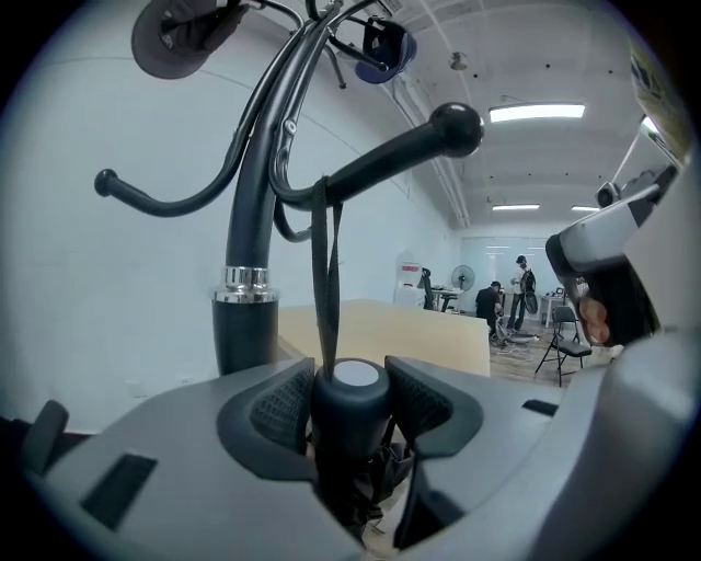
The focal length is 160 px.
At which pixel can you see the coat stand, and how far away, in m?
(249,231), 0.096 m

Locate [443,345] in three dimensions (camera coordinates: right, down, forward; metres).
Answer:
(0.338, 0.247, 0.536)

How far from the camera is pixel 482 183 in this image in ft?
11.884

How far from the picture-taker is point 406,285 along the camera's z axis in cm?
212.7

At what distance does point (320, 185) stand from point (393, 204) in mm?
2237

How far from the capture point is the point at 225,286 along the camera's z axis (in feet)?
0.301

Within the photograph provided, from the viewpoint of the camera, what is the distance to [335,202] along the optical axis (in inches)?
3.58

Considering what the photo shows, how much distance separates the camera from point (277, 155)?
9.4cm

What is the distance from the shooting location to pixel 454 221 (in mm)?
5225

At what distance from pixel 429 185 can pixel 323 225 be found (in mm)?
4031

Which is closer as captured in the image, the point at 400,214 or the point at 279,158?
the point at 279,158

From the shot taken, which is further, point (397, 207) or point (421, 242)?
point (421, 242)

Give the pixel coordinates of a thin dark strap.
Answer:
(324, 273)

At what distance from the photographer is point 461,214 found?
4.195 metres

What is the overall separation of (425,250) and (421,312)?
89.97 inches

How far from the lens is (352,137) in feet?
4.517

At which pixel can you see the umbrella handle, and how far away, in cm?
[356, 377], 9.4 cm

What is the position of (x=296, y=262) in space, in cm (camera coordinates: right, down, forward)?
(-36.8, -10.8, 109.2)

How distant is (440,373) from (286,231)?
0.173 metres

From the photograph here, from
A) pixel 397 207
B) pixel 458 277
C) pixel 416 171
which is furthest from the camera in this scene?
pixel 458 277
